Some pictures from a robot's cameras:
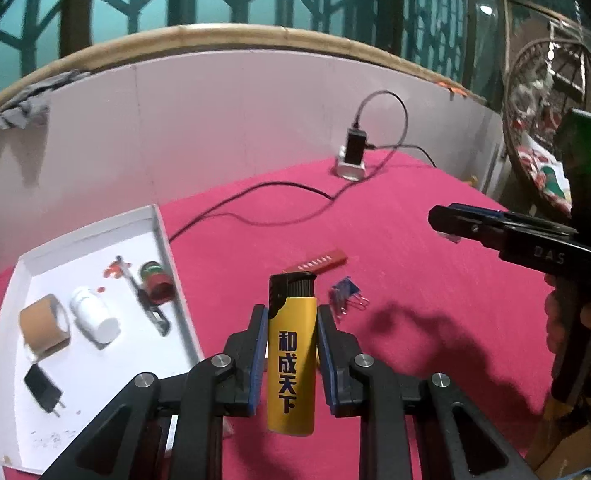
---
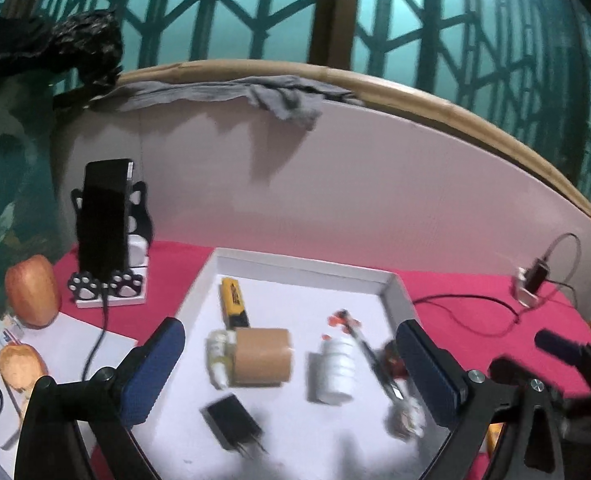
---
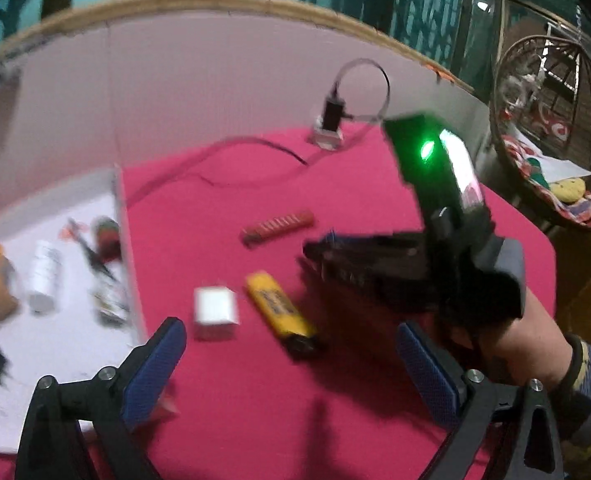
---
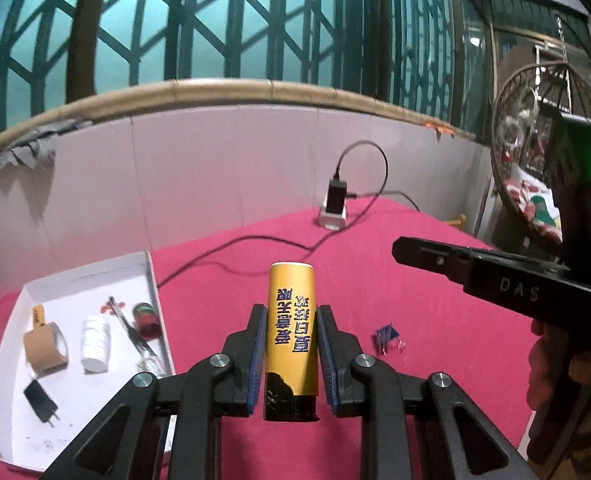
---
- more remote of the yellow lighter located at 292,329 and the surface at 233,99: The surface at 233,99.
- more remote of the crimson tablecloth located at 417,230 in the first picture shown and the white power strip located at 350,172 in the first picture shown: The white power strip.
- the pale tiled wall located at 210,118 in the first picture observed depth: 15 inches.
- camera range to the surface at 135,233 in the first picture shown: 12 inches.
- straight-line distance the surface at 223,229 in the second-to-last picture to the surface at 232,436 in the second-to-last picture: 8 inches.
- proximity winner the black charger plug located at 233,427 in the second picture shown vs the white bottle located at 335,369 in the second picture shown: The black charger plug.
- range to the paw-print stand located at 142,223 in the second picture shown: 12 inches.
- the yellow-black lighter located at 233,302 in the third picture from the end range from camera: 11 inches.
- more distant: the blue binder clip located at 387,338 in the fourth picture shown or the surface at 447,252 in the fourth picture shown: The blue binder clip located at 387,338 in the fourth picture shown.
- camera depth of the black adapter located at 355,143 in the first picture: 18 inches.
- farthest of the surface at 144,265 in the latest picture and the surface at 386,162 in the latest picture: The surface at 386,162 in the latest picture.
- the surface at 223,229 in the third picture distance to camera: 10 inches.
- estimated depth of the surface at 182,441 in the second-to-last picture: 4 inches.
